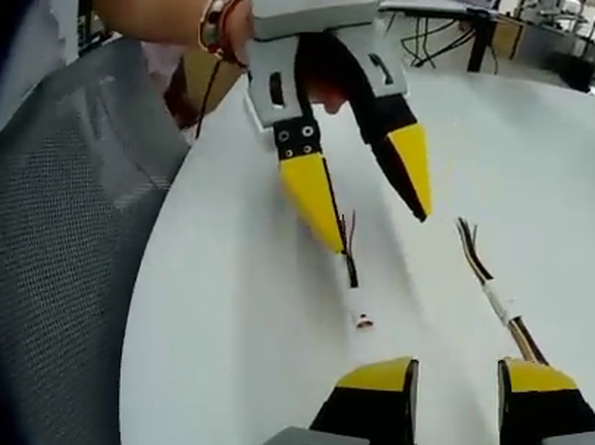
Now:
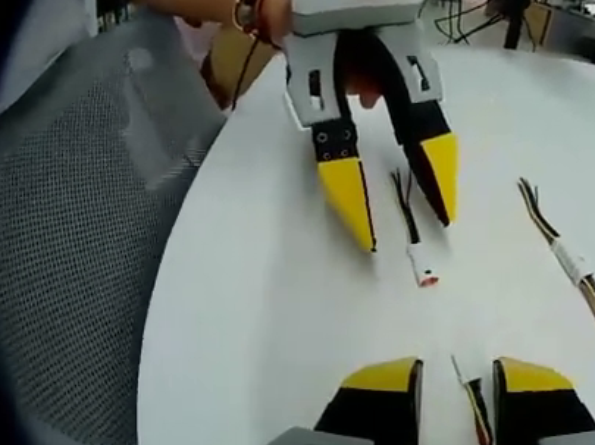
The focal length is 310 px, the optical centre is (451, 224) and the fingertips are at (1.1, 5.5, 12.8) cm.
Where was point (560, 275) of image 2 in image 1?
[490, 315]
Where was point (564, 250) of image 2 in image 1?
[494, 293]
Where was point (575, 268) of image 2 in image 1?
[503, 310]
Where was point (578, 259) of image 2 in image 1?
[507, 301]
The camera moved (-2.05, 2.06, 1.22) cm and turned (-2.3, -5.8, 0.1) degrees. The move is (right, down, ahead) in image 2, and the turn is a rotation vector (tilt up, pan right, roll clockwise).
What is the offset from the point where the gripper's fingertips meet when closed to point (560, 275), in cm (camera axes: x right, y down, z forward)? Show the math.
Same point in image 1: (490, 315)
Lens distortion: too large to triangulate
Depth ~ 18.3 cm
Right of the camera ~ 6.8 cm
Down from the camera ~ 3.2 cm
From the fingertips = (right, down, depth) - fingertips = (6.8, 3.2, 18.3) - (1.1, 5.5, 12.8) = (5.7, -2.3, 5.5) cm
Between the fingers? no
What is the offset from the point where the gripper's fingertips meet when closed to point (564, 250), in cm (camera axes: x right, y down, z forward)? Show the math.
Same point in image 1: (494, 293)
Lens distortion: too large to triangulate
Depth ~ 18.7 cm
Right of the camera ~ 7.2 cm
Down from the camera ~ 1.7 cm
From the fingertips = (right, down, depth) - fingertips = (7.2, 1.7, 18.7) - (1.1, 5.5, 12.8) = (6.1, -3.8, 5.9) cm
Between the fingers? no
